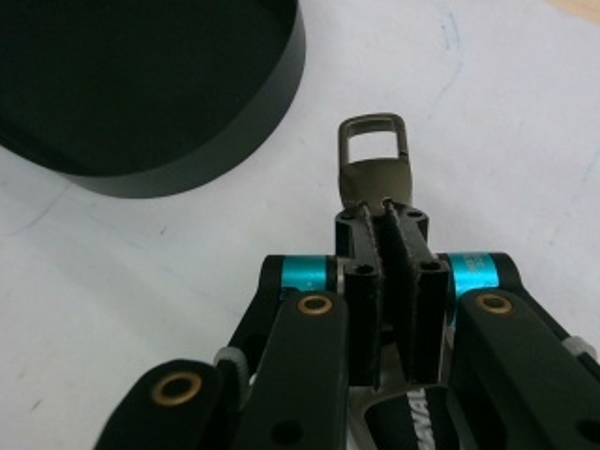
How far is the black tray at pixel column 117, row 85 from me, looking through this camera? Measure in millimeters. The black tray at pixel column 117, row 85 appears at a camera distance of 213 millimeters.
In terms of depth, which comes first from the camera: point column 92, row 104 or point column 413, row 162? Between point column 92, row 104 and point column 413, row 162, the lens is nearest to point column 413, row 162.
Between the black tray at pixel column 117, row 85 and point column 98, row 366, what's the distance? Measure in millimeters. The segment joining the black tray at pixel column 117, row 85 and point column 98, row 366 has a length of 135 millimeters.
